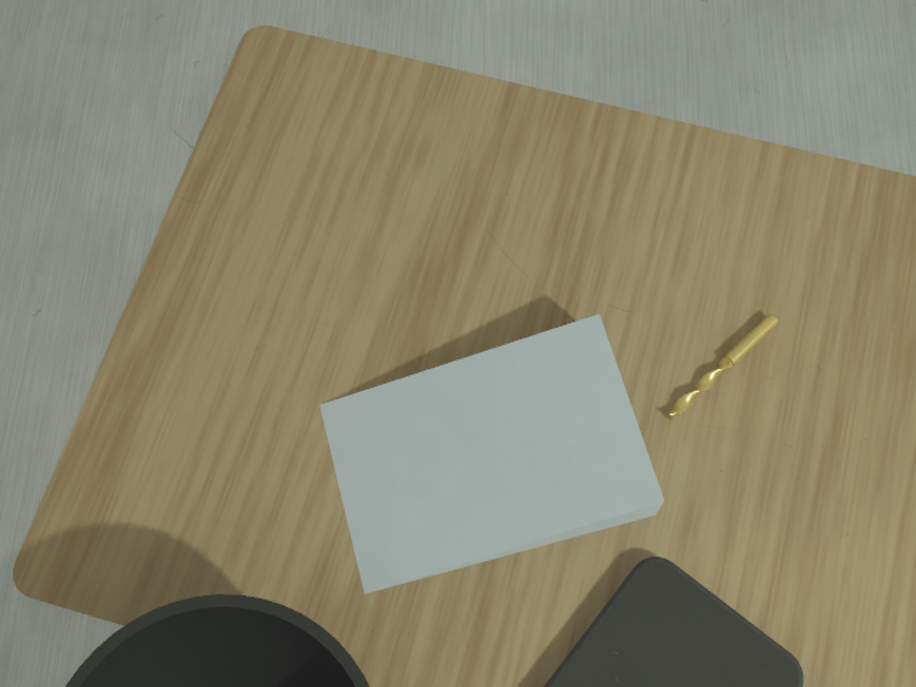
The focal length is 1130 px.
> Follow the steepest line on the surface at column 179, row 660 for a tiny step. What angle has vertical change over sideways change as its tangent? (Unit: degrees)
58
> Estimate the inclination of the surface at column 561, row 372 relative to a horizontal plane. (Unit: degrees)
11
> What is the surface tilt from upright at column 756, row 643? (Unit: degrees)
89
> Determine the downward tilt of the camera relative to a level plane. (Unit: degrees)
68
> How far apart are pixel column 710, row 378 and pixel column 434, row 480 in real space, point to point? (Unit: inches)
4.4
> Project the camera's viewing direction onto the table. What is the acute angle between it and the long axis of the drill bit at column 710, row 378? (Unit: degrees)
48
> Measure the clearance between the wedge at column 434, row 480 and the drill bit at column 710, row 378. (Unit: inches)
0.6
